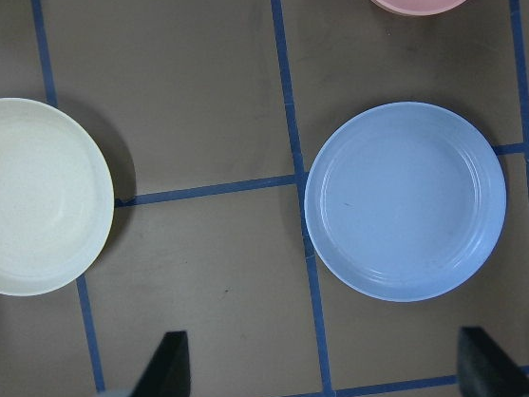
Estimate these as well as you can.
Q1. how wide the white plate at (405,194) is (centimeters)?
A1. 20.1

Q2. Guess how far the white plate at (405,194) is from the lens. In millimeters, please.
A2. 458

